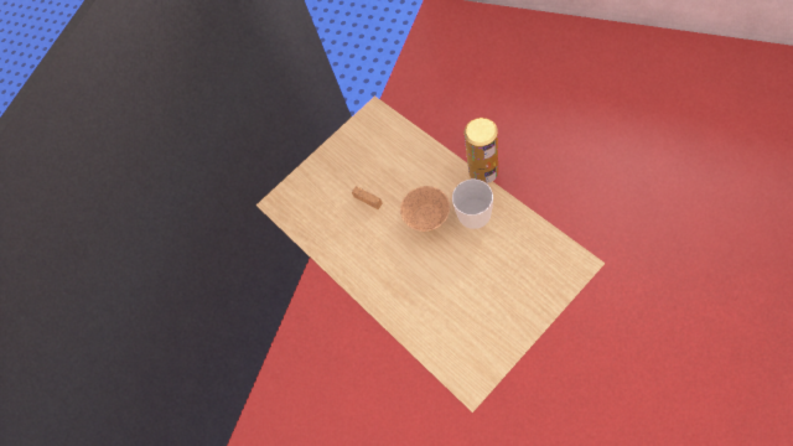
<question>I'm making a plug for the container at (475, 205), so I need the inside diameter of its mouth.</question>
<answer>about 6.4cm</answer>
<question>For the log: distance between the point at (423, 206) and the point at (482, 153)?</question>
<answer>about 15.6cm</answer>
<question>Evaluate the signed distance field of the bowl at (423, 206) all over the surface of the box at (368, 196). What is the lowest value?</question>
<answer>about 4.6cm</answer>
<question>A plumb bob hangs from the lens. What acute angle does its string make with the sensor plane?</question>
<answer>about 63 deg</answer>
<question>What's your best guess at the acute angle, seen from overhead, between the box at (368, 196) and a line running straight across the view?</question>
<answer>about 33 deg</answer>
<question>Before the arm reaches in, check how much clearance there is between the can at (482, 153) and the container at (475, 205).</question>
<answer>about 2.4cm</answer>
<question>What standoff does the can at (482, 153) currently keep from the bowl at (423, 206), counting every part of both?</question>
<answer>about 6.1cm</answer>
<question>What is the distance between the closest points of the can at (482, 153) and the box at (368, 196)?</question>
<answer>about 16.4cm</answer>
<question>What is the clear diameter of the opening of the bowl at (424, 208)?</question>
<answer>about 8.2cm</answer>
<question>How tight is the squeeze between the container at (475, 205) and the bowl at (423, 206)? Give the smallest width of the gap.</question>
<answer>about 0.7cm</answer>
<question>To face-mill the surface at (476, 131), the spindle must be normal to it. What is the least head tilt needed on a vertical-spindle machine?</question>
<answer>about 0 deg</answer>
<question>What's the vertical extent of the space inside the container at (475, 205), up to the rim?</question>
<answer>about 6.0cm</answer>
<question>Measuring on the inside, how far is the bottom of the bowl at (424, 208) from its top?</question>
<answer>about 3.2cm</answer>
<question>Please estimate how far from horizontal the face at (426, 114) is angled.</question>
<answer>about 0 deg</answer>
